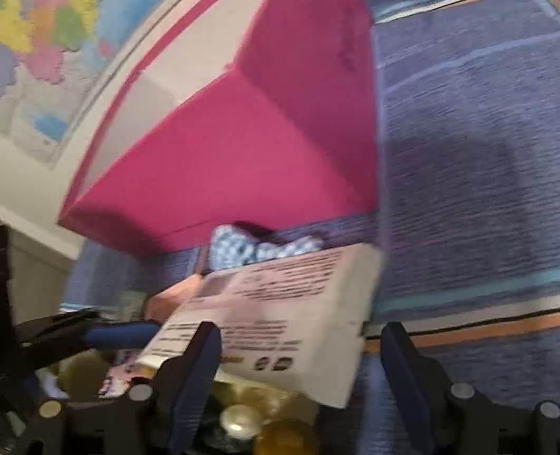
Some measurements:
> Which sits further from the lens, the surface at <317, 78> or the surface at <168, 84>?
I think the surface at <168, 84>.
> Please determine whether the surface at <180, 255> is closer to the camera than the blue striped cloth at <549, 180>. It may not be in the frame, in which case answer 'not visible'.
no
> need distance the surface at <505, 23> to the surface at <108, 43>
roughly 47.5 centimetres
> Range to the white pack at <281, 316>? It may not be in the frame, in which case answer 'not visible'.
I'd say 12.4 centimetres.
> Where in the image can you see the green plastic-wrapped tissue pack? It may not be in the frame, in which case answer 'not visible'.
not visible
